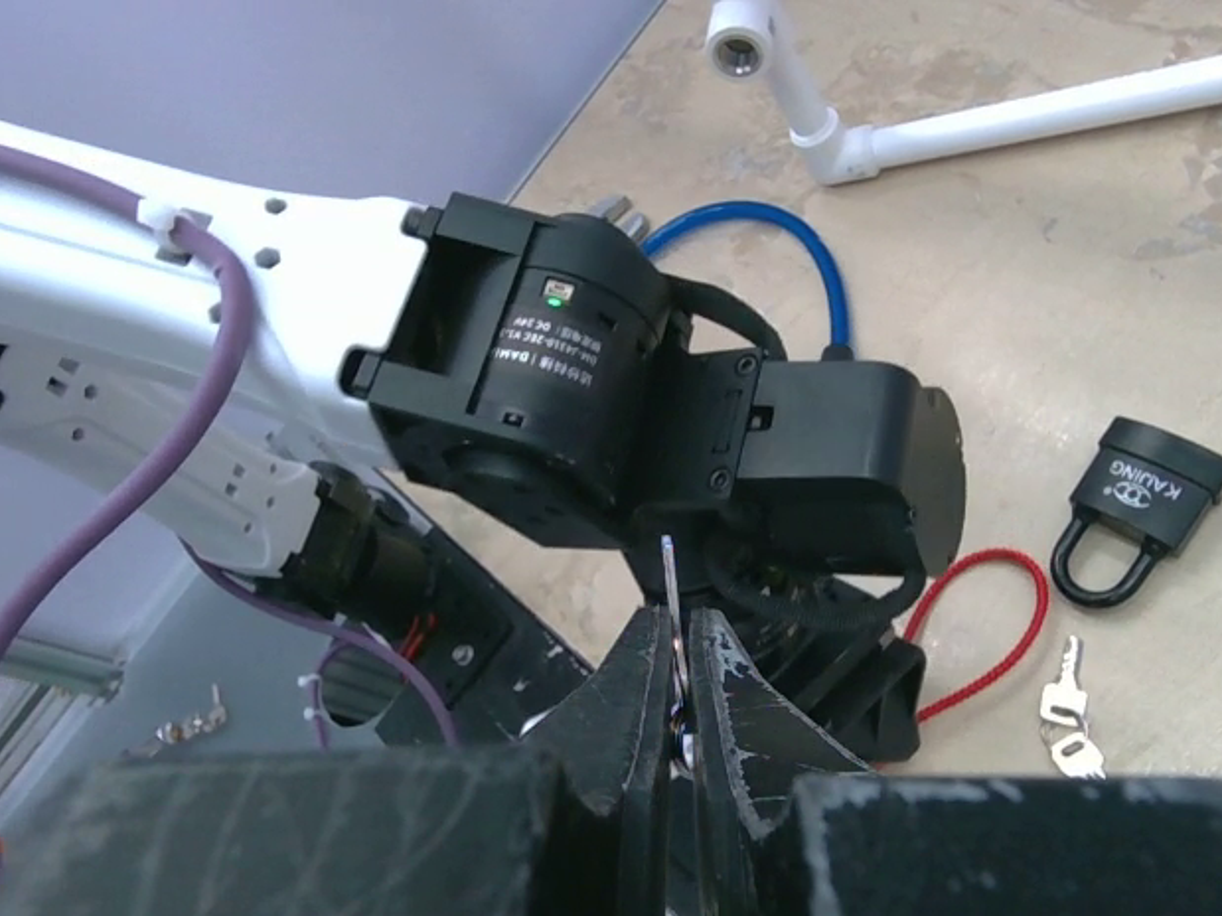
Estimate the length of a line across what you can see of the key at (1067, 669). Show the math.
True size: about 4.1 cm
Endpoints: (1062, 725), (1070, 637)
Size in the image = sqrt((1070 - 1062)^2 + (725 - 637)^2) = 88 px
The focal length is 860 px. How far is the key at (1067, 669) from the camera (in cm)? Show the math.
Depth = focal length * true size / size in the image = 860 * 4.1 / 88 = 40.1 cm
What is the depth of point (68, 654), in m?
0.739
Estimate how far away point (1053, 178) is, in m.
0.513
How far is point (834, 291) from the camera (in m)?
0.546
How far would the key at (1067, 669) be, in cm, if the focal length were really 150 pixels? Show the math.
Depth = focal length * true size / size in the image = 150 * 4.1 / 88 = 7.0 cm
